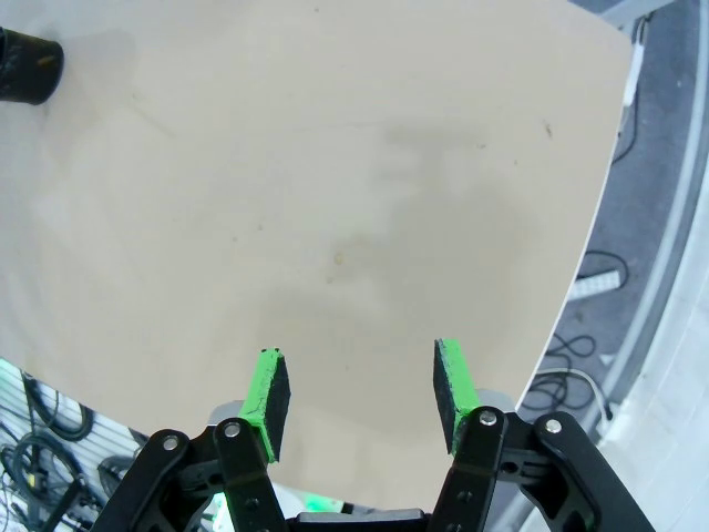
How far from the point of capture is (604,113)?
31.2 cm

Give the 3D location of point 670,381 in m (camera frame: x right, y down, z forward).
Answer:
(1.162, 0.395, 1.117)

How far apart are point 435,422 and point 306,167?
28.5cm

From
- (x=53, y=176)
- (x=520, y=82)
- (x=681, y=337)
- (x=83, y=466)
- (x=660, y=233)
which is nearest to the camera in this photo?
(x=520, y=82)

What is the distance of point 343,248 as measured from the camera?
0.358 m

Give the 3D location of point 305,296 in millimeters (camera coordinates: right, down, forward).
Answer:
(-46, 20, 370)

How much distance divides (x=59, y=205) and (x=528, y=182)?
1.609 ft

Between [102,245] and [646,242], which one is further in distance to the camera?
[646,242]

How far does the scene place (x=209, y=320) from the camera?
0.382m

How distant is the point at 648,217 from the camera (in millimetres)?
1197

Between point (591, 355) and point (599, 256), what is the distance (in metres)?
0.380

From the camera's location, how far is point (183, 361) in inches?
15.58

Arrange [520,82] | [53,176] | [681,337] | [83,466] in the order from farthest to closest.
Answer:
[681,337] > [83,466] > [53,176] > [520,82]

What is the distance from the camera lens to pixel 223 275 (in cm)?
36.9

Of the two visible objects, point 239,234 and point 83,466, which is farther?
point 83,466

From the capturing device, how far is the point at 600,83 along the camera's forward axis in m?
0.305

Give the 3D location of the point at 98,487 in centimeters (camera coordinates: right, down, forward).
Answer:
(-53.6, 44.3, 63.1)

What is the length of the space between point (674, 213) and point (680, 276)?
0.805 feet

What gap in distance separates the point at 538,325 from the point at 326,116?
280 mm

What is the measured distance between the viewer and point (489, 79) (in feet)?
1.030

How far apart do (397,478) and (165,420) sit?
279 millimetres

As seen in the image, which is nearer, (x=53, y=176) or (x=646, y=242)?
(x=53, y=176)

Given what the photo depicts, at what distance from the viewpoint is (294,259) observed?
362mm
